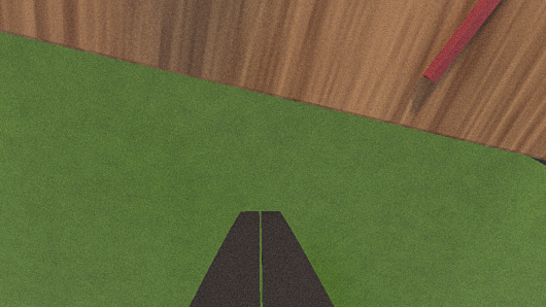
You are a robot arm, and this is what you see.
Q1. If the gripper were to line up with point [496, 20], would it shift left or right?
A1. Pretty sure it's right.

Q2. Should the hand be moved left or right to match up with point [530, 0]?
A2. I'd say right.

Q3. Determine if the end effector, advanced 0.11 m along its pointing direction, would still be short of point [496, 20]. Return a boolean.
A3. false

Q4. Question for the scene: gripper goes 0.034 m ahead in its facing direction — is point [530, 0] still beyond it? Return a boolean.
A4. true

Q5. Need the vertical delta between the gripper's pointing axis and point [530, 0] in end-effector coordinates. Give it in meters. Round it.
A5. 0.08 m up in the tool frame.

